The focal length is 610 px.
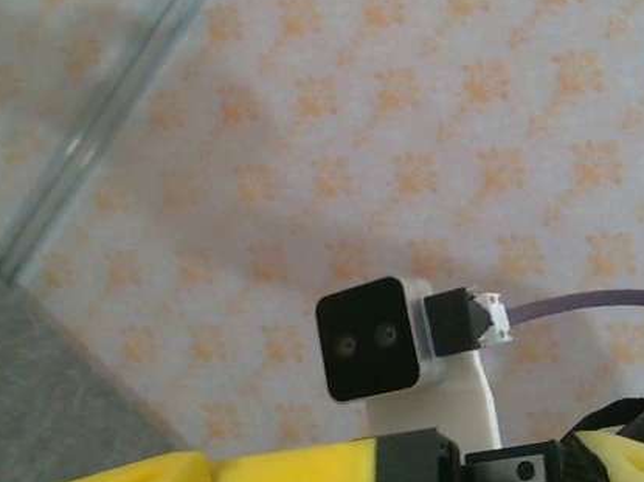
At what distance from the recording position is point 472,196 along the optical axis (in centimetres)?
64.0

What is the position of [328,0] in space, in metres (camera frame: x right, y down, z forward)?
(0.008, -0.268, 0.679)

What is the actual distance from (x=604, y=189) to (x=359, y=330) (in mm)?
470

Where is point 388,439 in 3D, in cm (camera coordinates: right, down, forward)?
(1.7, 5.1, 15.4)

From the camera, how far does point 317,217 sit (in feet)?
2.278

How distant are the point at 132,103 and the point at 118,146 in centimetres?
5.6

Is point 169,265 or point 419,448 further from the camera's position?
point 169,265

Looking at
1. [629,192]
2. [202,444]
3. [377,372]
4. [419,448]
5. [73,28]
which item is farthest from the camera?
[202,444]

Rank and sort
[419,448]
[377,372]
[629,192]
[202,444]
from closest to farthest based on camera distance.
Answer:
[419,448] < [377,372] < [629,192] < [202,444]

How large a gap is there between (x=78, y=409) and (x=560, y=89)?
60.2cm

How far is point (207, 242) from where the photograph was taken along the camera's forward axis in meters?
0.738

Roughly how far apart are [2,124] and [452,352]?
2.007 feet

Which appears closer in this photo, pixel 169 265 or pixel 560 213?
pixel 560 213

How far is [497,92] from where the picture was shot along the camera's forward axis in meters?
0.627

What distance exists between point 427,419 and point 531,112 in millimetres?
475

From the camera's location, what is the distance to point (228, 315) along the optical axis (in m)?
0.733

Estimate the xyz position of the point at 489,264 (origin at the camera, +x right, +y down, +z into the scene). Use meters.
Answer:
(0.179, 0.025, 0.638)

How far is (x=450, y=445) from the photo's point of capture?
0.183 m

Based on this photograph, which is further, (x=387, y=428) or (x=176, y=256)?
(x=176, y=256)

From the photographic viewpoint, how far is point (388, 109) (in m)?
0.664

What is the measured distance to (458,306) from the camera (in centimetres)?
21.5

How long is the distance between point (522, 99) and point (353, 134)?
185 mm

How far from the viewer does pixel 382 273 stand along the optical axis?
67.4 centimetres
